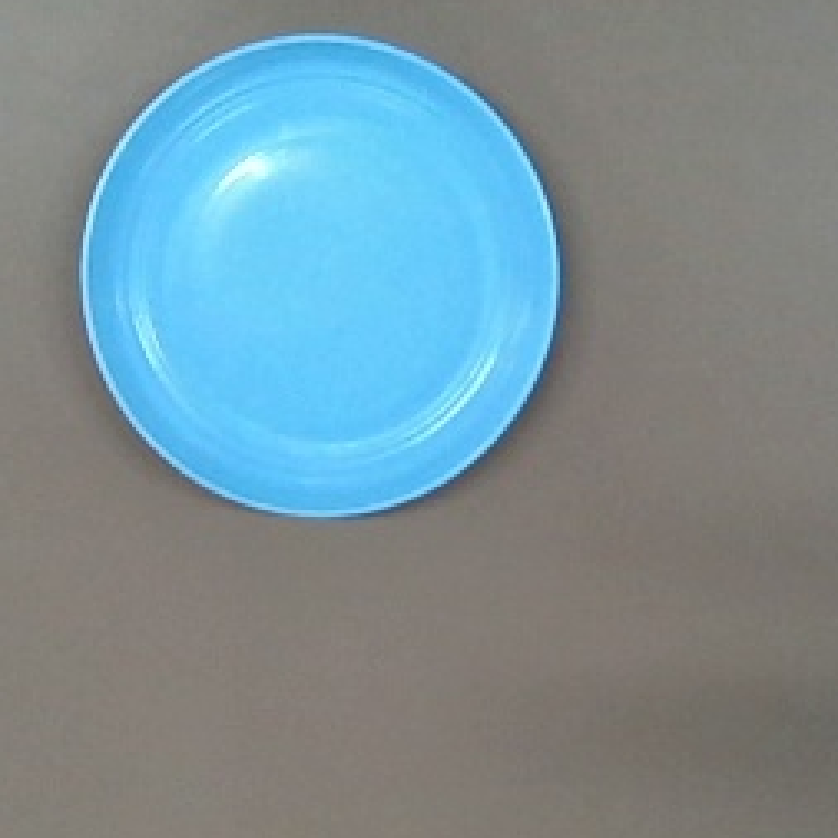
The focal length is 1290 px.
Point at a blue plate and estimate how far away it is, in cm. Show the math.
Position in the image: (316, 279)
Edge pixels: (321, 34), (321, 518)
Apparent size = 518 - 34 = 484 px
Physical size: about 20.1 cm
Distance from the camera = focal length * physical size / apparent size = 1290 * 20.1 / 484 = 53.6 cm
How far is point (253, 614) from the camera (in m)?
0.588
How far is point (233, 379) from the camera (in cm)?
56.0
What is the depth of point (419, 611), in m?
0.584
